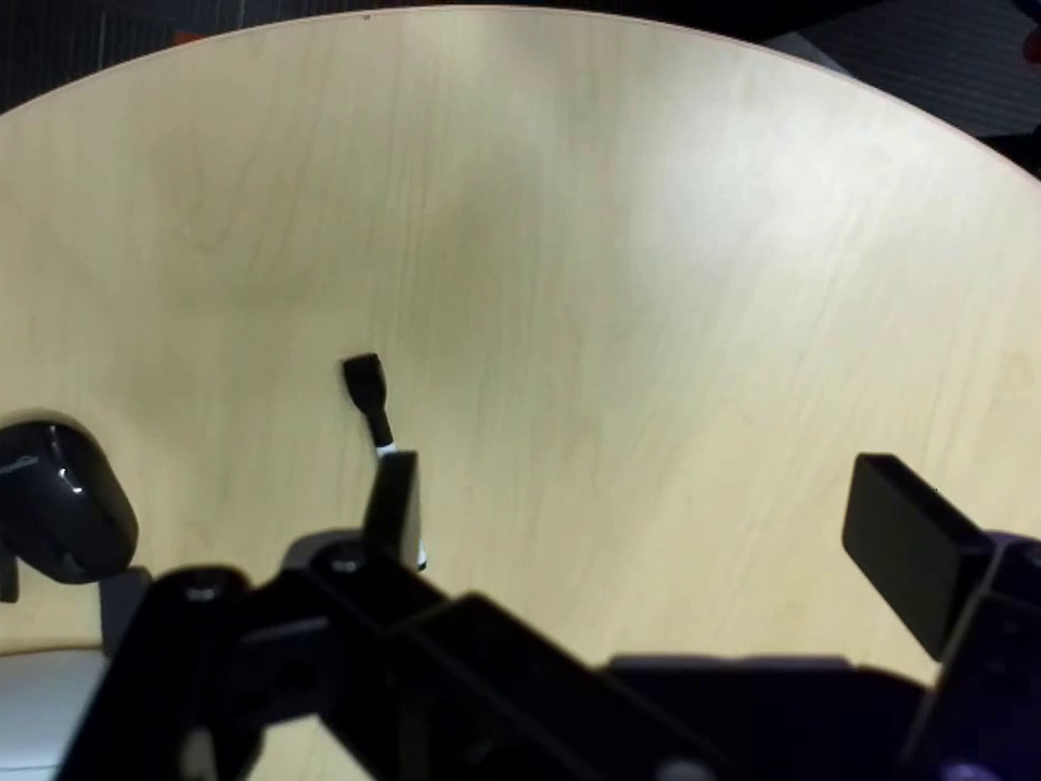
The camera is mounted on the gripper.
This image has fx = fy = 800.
**What does the black mouse measure lengthwise?
Options: 5.5 cm | 15.6 cm | 9.3 cm**
9.3 cm

